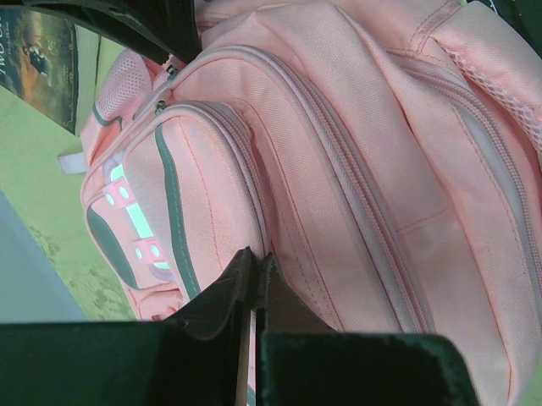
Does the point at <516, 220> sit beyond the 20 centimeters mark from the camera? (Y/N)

N

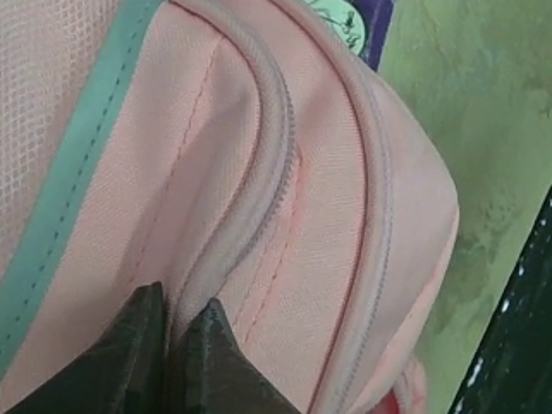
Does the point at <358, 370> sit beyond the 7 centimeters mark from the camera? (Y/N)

Y

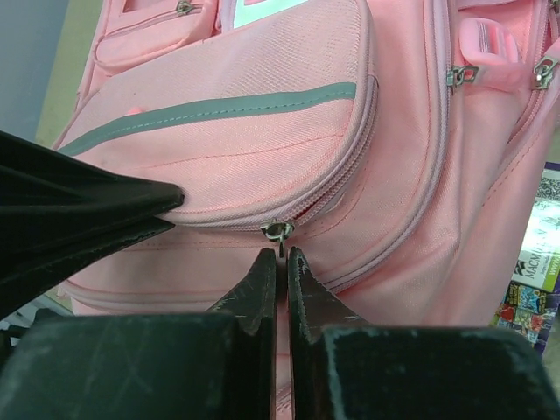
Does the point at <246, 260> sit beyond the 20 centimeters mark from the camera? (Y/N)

N

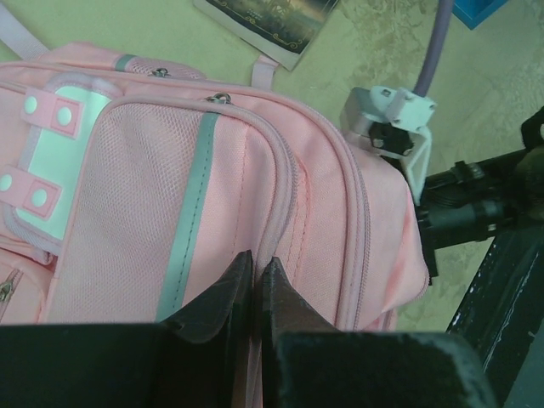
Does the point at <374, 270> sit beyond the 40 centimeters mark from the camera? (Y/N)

N

